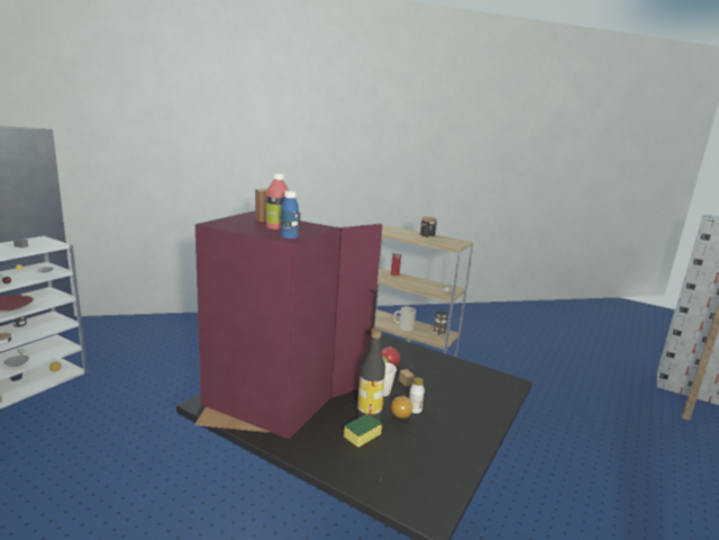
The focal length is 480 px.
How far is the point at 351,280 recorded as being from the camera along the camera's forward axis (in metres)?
1.511

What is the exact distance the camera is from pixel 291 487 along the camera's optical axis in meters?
2.215

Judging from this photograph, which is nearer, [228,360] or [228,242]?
[228,242]

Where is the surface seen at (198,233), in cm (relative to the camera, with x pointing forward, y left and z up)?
(134.8, 45.1, 10.2)

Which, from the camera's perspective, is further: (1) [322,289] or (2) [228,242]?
(1) [322,289]

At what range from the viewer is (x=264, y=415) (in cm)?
141.3

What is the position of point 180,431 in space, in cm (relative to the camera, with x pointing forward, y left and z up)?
(253.8, 94.4, -84.9)

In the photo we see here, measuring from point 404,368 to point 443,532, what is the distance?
2.493 feet

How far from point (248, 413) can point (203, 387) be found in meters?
0.175

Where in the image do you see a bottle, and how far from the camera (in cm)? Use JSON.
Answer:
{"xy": [275, 200], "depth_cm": 133.9}

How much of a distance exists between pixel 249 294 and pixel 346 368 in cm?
46.7

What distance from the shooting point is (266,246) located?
1257 millimetres

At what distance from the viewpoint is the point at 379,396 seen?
146.5 centimetres

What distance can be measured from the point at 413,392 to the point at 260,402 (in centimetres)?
48.5

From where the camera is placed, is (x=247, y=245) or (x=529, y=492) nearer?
(x=247, y=245)

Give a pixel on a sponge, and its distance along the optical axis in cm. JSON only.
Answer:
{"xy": [362, 430], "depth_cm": 139.5}

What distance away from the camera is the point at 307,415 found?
1.476 m

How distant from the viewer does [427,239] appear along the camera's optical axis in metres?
2.504

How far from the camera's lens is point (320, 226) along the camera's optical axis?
143.1 centimetres
